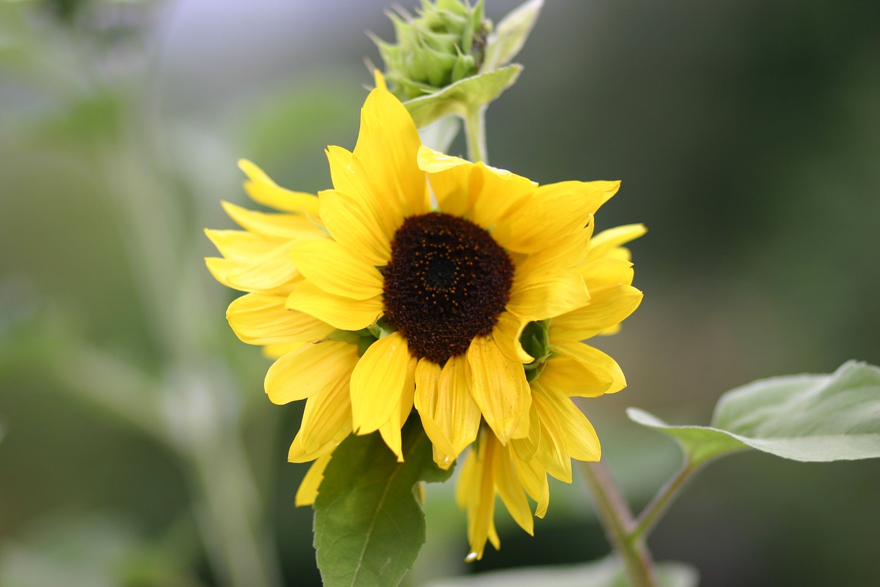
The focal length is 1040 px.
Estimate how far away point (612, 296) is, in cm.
30.3
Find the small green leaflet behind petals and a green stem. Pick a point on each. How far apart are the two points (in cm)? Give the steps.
Small green leaflet behind petals: pixel (462, 95), depth ≈ 31.6 cm
Green stem: pixel (662, 501), depth ≈ 34.3 cm
Offset across the image ≈ 14.4 cm
Depth offset = 34.3 − 31.6 = 2.7 cm
Distance = √(offset across the image² + depth offset²) = √(14.4² + 2.7²) = 14.7 cm
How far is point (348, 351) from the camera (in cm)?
31.2
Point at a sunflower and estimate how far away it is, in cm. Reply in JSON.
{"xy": [429, 311], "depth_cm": 31.6}
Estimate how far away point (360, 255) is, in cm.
30.9
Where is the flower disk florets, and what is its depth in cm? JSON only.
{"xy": [445, 285], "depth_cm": 31.8}
